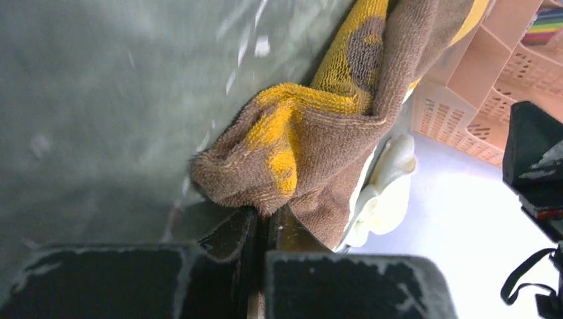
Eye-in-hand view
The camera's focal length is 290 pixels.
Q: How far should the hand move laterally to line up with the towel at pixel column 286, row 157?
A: Right: 0.9 cm.
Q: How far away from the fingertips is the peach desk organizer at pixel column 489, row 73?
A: 38.0 cm.
